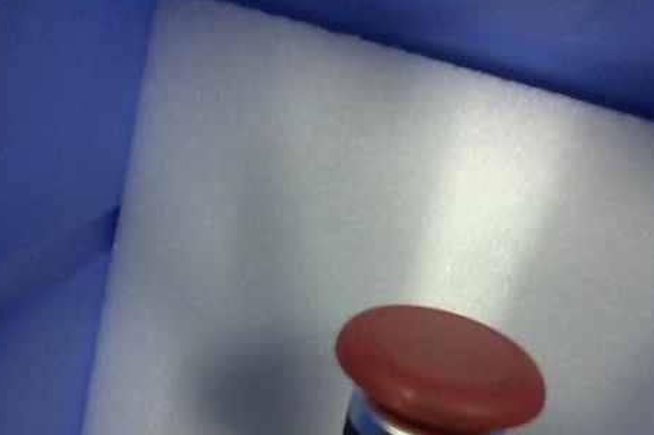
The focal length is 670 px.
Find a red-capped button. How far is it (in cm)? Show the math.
Position in the image: (436, 369)
Edges: (337, 351), (543, 397)
Apparent size = sqrt((543 - 337)**2 + (397 - 351)**2) = 211 px
Real size ~ 4.1 cm
Depth = focal length * real size / apparent size = 670 * 4.1 / 211 = 13.0 cm
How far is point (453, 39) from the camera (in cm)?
14.4
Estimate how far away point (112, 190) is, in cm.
15.5
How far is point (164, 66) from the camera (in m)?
0.155
